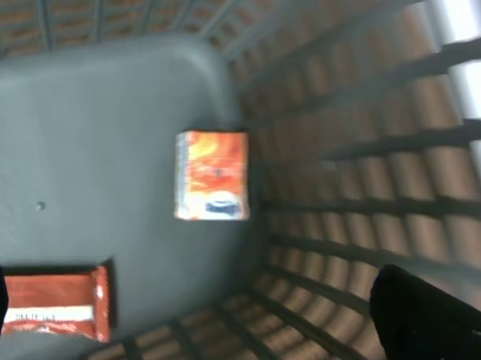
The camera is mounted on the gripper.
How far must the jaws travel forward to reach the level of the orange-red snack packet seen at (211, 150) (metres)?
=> The orange-red snack packet seen at (211, 150): 0.208 meters.
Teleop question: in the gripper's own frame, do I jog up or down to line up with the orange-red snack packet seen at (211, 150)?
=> You'd move down.
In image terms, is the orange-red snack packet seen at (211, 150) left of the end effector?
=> no
